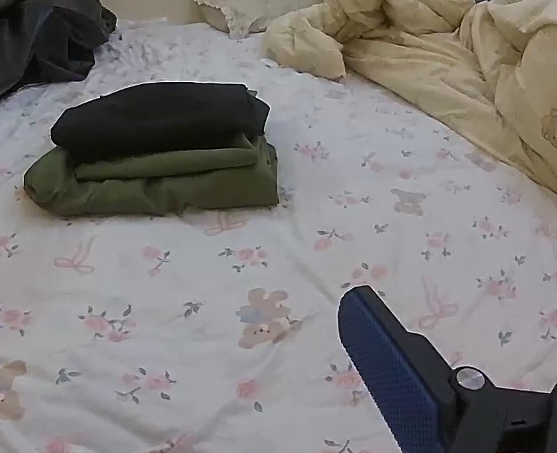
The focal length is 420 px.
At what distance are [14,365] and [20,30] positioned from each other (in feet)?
2.546

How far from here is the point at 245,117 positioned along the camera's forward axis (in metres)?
0.538

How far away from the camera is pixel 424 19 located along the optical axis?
88.0 centimetres

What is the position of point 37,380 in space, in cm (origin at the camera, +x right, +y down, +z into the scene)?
(-18.9, 13.6, 29.3)

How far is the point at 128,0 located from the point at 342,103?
1.061 m

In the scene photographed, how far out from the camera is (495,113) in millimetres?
685

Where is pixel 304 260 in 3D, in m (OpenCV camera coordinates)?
(0.029, 0.037, 0.459)

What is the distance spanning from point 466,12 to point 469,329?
80.5cm

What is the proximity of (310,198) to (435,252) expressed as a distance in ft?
0.578

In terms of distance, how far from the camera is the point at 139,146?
0.517 m

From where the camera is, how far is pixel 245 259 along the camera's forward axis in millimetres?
458

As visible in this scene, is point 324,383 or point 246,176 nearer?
point 324,383

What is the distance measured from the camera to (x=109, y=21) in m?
1.191

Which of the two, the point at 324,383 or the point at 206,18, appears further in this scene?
the point at 206,18

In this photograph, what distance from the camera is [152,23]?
4.479ft

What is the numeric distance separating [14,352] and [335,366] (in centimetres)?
28.2

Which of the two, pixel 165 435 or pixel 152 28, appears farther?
pixel 152 28

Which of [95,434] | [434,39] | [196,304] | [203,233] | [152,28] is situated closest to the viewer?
[95,434]

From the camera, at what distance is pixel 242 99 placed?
0.568m

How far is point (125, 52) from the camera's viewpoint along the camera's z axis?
1107mm

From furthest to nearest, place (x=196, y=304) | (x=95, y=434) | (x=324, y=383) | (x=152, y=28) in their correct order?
(x=152, y=28), (x=196, y=304), (x=324, y=383), (x=95, y=434)

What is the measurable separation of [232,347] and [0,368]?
20.5cm

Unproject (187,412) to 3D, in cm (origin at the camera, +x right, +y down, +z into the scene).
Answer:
(-6.2, 14.7, 30.2)
